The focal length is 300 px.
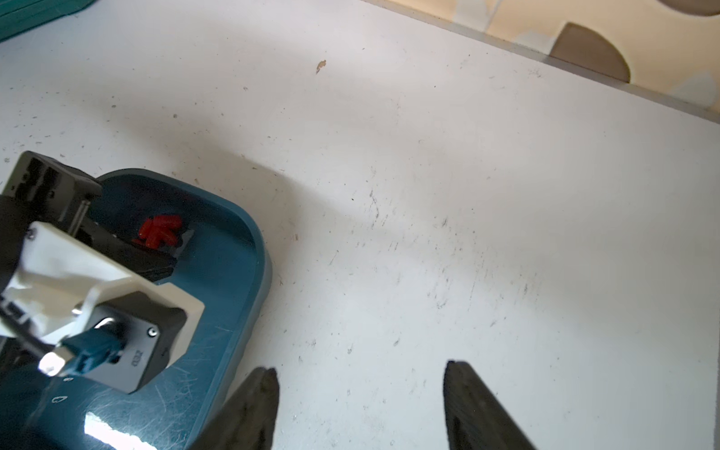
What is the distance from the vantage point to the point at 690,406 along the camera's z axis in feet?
0.87

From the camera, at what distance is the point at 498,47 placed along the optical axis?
14.52 inches

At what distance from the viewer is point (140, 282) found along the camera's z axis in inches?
6.68

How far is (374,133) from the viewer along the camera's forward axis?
32.7 centimetres

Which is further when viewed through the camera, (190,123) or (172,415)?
(190,123)

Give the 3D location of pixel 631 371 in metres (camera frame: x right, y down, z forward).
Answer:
(0.232, 0.117, 0.271)

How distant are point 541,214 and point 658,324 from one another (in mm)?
130

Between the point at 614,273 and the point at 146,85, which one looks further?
the point at 146,85

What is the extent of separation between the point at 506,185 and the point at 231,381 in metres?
0.31

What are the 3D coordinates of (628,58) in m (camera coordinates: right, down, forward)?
(0.304, -0.176, 0.347)

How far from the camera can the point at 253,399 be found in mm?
88

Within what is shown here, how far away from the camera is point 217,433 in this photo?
7.2 cm

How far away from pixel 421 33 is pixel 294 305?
0.33 metres

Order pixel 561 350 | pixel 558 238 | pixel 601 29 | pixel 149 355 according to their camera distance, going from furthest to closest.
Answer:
1. pixel 601 29
2. pixel 558 238
3. pixel 561 350
4. pixel 149 355

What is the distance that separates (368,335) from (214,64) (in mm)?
330

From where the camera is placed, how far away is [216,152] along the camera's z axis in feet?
1.03

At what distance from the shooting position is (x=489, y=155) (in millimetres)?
325

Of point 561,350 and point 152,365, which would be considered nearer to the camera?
point 152,365

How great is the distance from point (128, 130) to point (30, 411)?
0.25 m

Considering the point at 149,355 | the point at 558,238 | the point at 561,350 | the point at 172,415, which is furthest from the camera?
the point at 558,238

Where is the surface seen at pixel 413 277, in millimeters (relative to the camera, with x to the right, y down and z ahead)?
(49, 45, 285)

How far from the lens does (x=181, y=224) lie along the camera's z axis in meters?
0.29

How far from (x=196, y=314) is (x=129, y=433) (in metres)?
0.14
